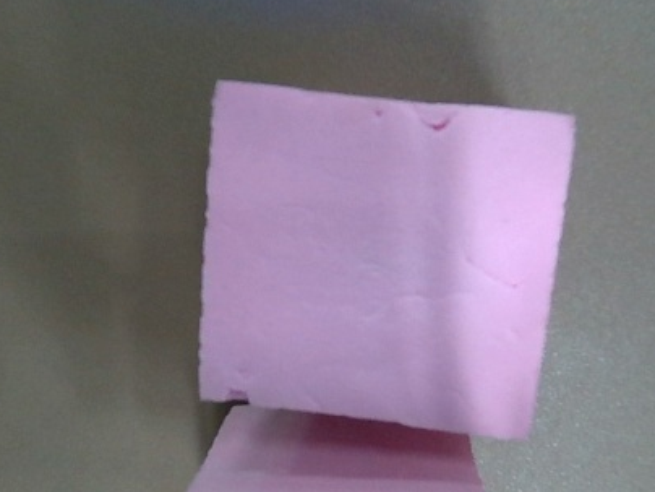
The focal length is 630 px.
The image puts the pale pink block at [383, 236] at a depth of 11.2 cm.
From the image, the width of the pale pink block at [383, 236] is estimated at 6.3 cm.
